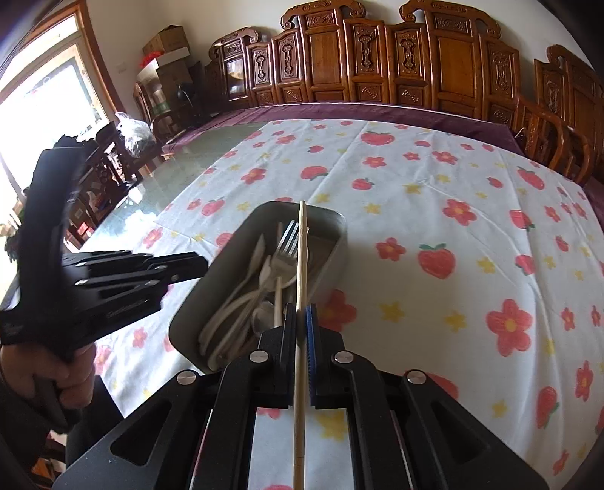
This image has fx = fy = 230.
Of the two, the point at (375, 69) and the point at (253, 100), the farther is the point at (253, 100).
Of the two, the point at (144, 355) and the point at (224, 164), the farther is the point at (224, 164).
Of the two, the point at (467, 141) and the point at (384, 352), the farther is the point at (467, 141).
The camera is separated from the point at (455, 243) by 0.251 metres.
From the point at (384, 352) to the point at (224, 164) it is 0.535 metres.
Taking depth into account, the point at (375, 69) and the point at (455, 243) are 1.115 metres apart.
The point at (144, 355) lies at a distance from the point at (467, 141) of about 0.756 metres.
